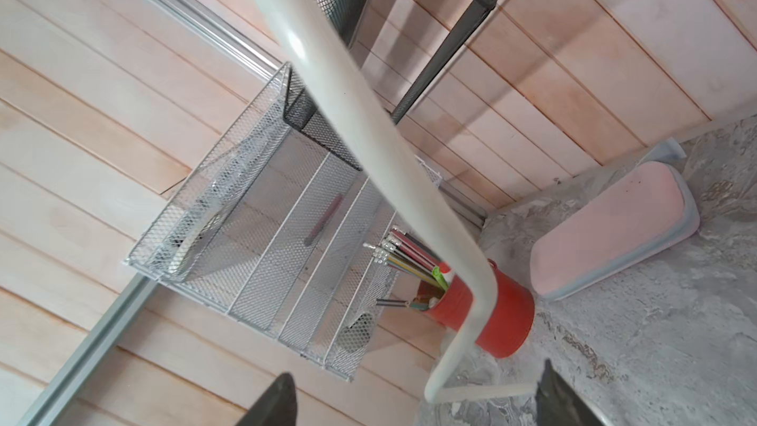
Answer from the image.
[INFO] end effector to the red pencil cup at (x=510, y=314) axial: 25 cm
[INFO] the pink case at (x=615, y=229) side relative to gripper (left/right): Right
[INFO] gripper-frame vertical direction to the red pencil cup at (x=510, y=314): Down
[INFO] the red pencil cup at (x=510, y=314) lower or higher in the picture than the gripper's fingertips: Higher
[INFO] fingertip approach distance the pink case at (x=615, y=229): 23 cm
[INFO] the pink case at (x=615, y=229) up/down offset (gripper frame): 10 cm down
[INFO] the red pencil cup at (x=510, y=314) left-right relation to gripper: Right
